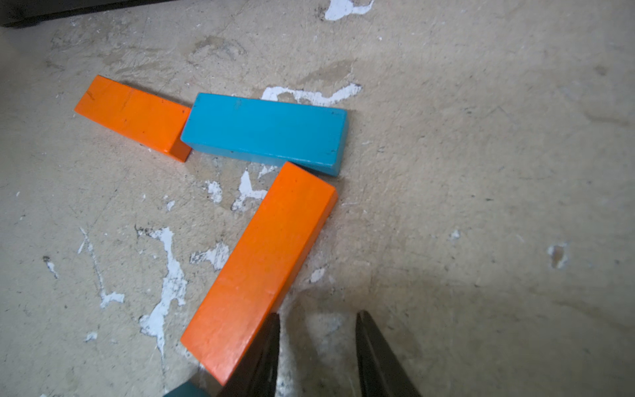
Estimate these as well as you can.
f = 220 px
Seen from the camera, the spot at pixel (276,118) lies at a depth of 4.6 in.
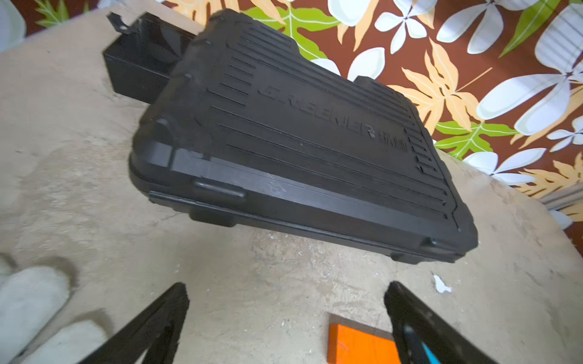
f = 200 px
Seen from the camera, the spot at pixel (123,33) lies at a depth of 8.9 in.
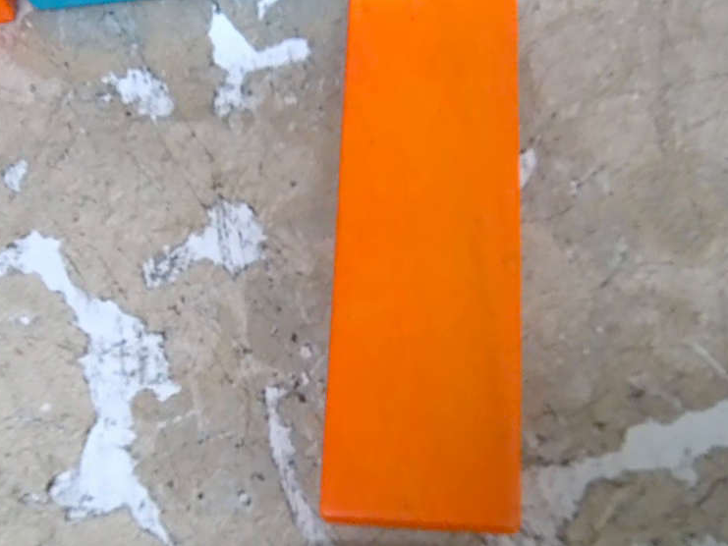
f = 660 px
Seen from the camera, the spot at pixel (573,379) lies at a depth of 4.4 in.
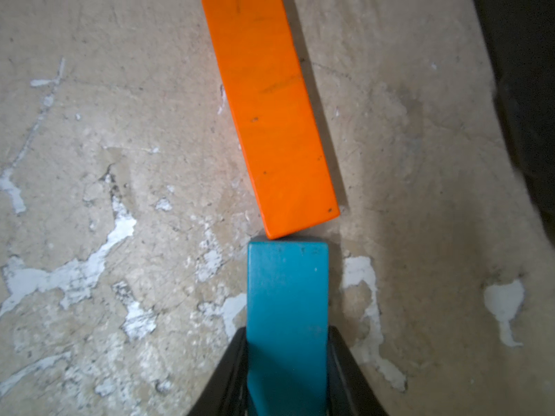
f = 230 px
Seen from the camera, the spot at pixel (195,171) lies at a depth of 3.8 in.
